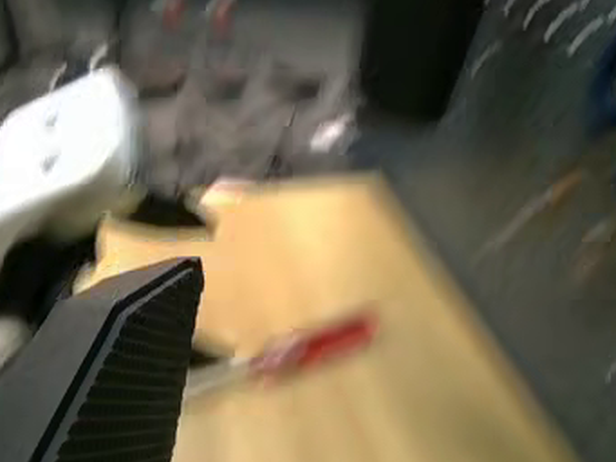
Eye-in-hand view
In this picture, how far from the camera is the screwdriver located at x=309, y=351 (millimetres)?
The camera is 465 mm from the screwdriver located at x=309, y=351.

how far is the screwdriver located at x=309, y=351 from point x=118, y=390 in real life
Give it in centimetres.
Close to 39.5 cm.

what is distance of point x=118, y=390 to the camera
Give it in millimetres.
About 75 mm from the camera.

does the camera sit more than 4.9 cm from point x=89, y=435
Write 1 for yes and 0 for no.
1

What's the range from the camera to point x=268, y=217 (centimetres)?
Estimated at 59.3 cm.

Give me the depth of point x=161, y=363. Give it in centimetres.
It's 8.9 cm away.

